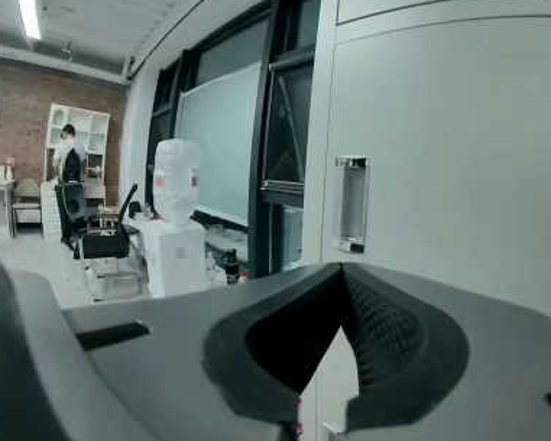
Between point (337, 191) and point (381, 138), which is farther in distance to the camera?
point (337, 191)

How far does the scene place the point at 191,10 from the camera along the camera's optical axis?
61.49 inches

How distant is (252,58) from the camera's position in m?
1.563

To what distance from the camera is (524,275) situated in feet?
0.387

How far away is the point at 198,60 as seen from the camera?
231.5 centimetres

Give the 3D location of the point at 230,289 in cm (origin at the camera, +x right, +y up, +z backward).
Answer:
(-1.8, -2.8, -9.3)

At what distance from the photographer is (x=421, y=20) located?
127 millimetres

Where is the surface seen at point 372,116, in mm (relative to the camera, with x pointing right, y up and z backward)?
(98, 107, -194)

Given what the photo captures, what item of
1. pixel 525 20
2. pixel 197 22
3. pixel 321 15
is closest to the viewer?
pixel 525 20

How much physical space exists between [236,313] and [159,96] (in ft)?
12.948

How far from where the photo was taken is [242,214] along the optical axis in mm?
1738

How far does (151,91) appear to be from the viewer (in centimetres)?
295.8

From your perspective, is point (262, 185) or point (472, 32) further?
point (262, 185)

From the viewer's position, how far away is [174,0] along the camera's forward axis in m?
1.646

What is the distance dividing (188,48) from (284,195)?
2468 millimetres

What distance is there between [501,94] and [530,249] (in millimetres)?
144

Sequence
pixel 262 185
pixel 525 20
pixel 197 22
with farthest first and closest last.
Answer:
pixel 197 22
pixel 262 185
pixel 525 20

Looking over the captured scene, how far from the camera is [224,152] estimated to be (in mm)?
1839

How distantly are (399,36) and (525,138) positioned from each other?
0.552ft

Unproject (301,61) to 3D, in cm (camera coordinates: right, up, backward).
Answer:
(10.4, 92.7, -107.1)

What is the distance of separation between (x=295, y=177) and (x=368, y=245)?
125.1 centimetres

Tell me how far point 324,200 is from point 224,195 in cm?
171.4

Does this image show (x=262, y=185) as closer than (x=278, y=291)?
No
